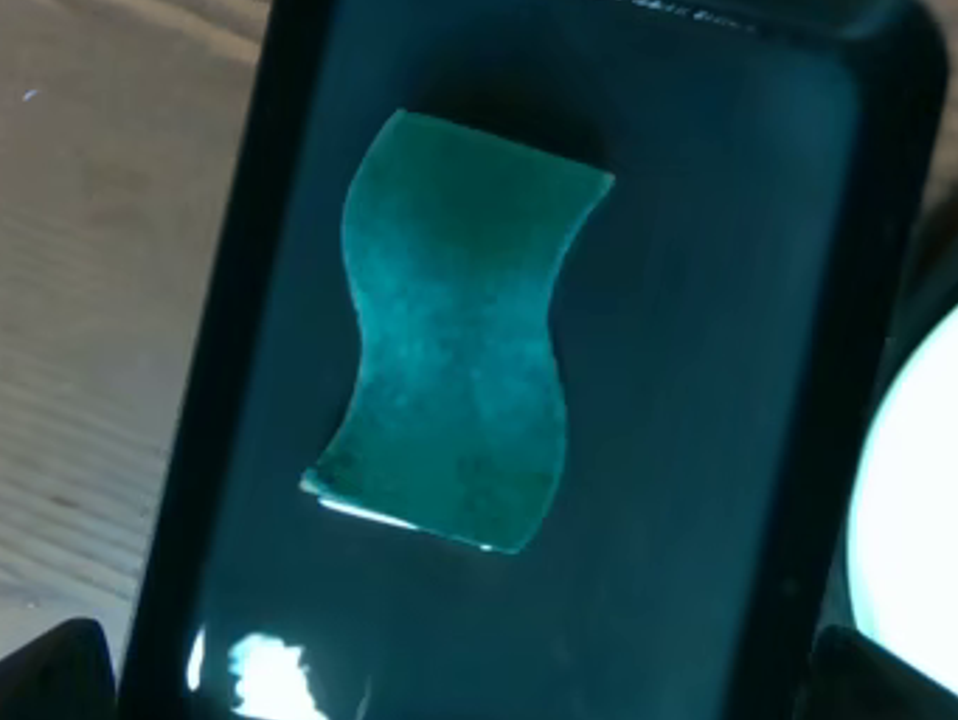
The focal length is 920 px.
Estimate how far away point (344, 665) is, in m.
0.288
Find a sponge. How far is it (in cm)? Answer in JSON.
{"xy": [467, 206], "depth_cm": 26.0}
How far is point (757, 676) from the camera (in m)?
0.281
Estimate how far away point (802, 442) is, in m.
0.285
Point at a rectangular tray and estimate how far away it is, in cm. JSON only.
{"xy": [554, 684], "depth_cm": 28.8}
